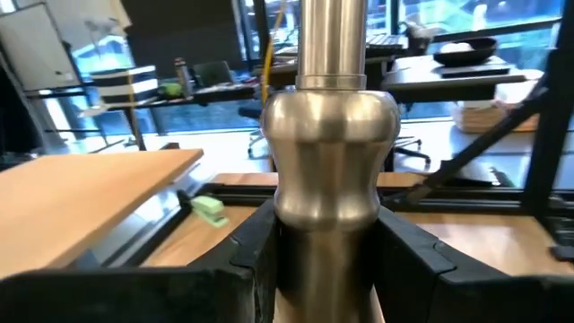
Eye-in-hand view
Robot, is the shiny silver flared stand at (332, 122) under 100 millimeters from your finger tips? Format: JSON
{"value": true}
